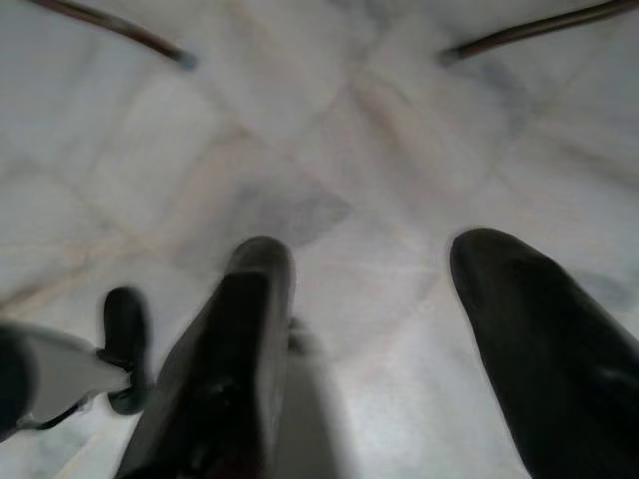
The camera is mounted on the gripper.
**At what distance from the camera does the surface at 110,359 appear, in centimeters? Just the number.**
53.0

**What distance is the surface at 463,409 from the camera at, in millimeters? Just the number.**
636

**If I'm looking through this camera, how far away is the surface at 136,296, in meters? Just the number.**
0.591

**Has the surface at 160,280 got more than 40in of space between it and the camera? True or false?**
false

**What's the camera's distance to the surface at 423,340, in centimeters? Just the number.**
64.2

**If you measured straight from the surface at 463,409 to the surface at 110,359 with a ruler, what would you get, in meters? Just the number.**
0.527

